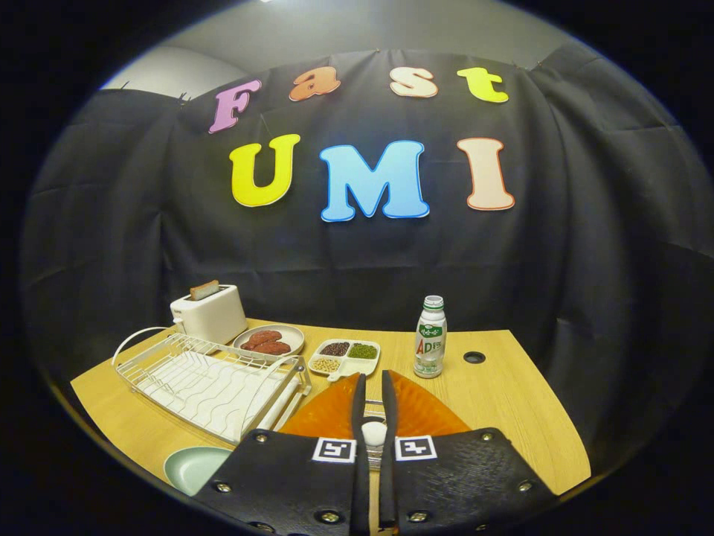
Query: What is the depth value of the white toaster? Answer in cm. Roughly is fine.
Result: 57
Query: Checking: how far is the spot at pixel [370, 348] from my camera right now? Answer in cm. Roughly is fine.
Result: 59
Query: Roughly how far is the spot at pixel [465, 373] from the spot at pixel [581, 332] in the actual scene? Answer in cm. Roughly is fine.
Result: 50
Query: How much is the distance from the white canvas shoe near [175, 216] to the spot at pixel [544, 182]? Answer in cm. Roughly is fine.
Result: no white canvas shoe visible
Query: Estimate depth: the wooden table near [512, 403]. Answer in cm. Roughly is fine.
Result: 32
Query: Give a pixel on the small bottle, and its distance along the optical axis in cm.
Result: [430, 337], 43 cm
